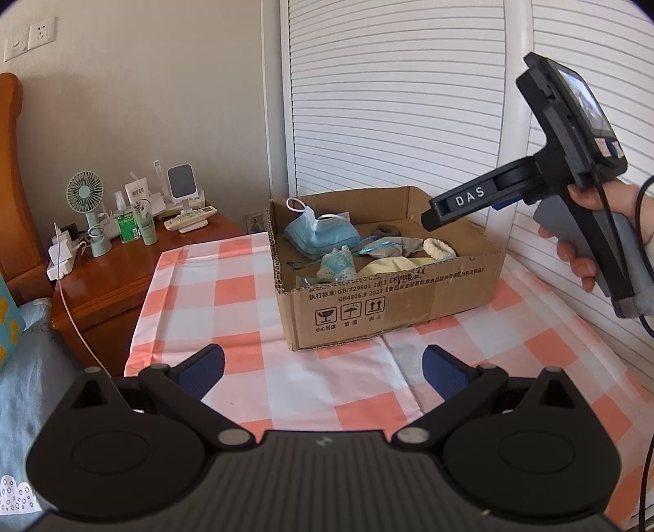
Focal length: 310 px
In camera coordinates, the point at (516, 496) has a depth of 4 centimetres.
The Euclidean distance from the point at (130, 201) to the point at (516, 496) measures 73 centimetres.
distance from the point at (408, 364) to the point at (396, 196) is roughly 32 centimetres
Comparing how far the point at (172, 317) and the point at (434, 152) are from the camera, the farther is the point at (434, 152).
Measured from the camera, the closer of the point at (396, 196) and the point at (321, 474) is the point at (321, 474).
